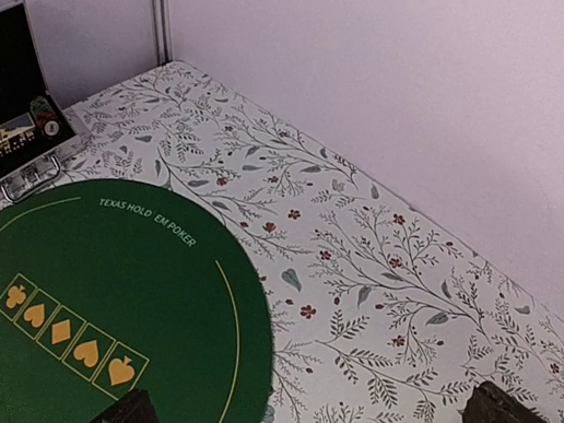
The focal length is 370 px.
What's the additional depth of the spot at (x=380, y=215) compared with the spot at (x=535, y=189)?
1: 5.7 inches 2: 32.4 inches 3: 18.2 inches 4: 10.2 inches
1

Is the distance from the camera to the spot at (x=138, y=254) greater than the distance to the spot at (x=285, y=347)?
1: Yes 2: No
1

Distance of the spot at (x=563, y=163) relative to the spot at (x=380, y=215)?
1: 21.5 inches 2: 46.1 inches 3: 10.0 inches
3

